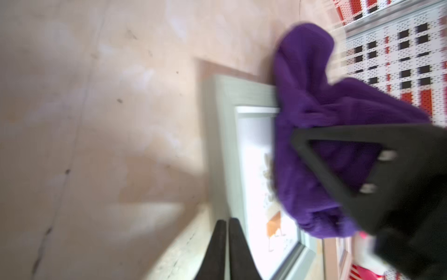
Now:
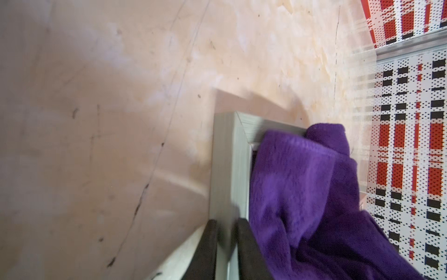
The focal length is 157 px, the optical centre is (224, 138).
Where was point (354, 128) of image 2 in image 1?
hidden
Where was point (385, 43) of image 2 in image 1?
[352, 19]
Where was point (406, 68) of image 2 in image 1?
[374, 42]
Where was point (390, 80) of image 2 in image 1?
[361, 56]
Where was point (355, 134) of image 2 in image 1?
hidden
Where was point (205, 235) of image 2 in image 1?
on the gripper
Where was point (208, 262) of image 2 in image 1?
on the gripper
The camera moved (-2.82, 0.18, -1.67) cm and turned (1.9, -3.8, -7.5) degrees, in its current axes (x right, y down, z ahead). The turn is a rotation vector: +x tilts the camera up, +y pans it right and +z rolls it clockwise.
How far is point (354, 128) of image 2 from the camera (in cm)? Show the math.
Same point in image 1: hidden, so can't triangulate
Depth ≈ 35.5 cm
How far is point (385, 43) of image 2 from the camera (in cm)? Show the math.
Same point in image 1: (352, 19)
Lens distortion: small, but non-square pixels can throw off triangulation
Depth ≈ 49.3 cm
